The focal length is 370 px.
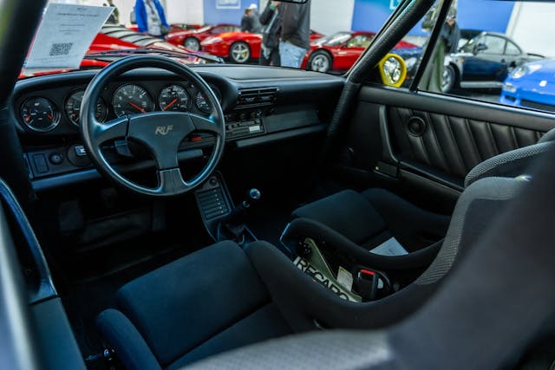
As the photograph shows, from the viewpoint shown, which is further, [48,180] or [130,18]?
[130,18]

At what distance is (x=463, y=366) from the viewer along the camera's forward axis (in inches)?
12.5

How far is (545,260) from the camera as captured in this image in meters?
0.31

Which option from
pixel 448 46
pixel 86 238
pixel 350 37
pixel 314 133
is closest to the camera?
pixel 86 238

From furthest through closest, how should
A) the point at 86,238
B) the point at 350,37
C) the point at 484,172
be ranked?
the point at 350,37, the point at 86,238, the point at 484,172

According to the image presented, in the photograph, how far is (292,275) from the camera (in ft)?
3.53

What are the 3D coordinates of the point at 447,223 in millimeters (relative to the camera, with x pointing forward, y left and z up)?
(1742, -794, -178)

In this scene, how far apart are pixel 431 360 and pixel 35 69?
1.22m

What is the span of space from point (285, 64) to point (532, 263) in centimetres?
436

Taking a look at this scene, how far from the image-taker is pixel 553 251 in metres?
0.31

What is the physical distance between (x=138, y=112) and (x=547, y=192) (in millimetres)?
1646

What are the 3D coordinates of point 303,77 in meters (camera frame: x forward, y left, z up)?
(2.33, -0.16, 0.67)

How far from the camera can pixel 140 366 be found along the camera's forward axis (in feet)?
3.03

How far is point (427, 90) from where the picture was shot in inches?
87.9

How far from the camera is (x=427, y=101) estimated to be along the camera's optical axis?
2057 millimetres

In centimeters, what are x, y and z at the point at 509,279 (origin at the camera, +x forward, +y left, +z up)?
(31, -19, -8)

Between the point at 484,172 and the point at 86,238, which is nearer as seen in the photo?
the point at 484,172

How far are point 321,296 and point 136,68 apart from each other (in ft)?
3.33

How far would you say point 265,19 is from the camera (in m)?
4.37

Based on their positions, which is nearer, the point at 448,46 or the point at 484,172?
the point at 484,172

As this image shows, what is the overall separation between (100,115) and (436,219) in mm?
1591

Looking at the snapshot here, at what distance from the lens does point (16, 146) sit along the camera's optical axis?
1.11 m

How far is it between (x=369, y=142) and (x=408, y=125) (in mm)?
279
